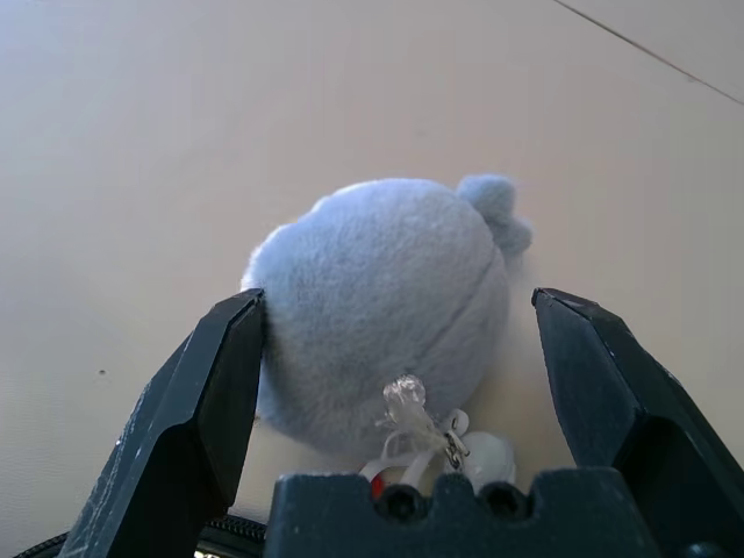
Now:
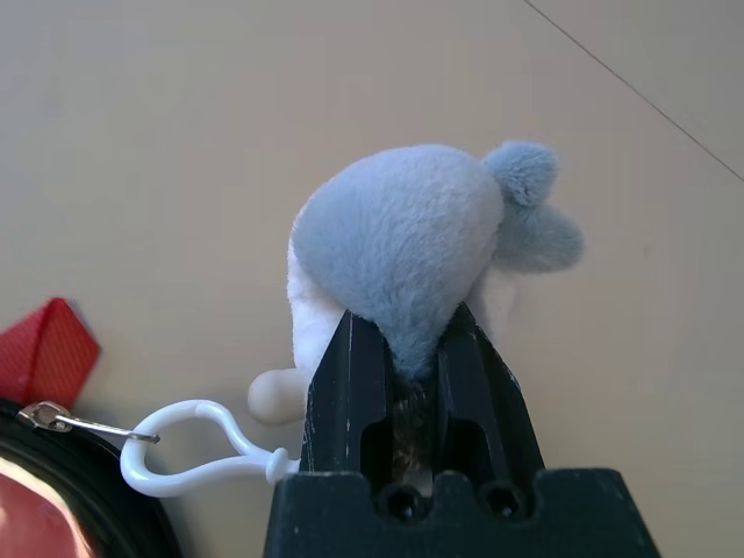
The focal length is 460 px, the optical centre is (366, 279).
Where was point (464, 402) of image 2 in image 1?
on the gripper
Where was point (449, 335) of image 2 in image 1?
on the gripper
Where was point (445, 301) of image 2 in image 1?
moved
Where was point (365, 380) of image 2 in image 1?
on the gripper
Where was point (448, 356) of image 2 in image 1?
on the gripper
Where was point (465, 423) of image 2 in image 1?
on the gripper
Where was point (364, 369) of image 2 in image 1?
on the gripper
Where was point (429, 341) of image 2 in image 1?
moved
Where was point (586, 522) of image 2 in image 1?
on the gripper
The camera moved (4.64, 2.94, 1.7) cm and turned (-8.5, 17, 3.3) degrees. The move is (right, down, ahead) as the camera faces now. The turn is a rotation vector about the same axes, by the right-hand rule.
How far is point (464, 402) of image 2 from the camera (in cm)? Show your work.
In image 1: it moves with the camera, so can't triangulate
Estimated depth ≈ 8.4 cm
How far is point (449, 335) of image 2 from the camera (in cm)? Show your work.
In image 1: it moves with the camera, so can't triangulate
Estimated depth ≈ 10.3 cm
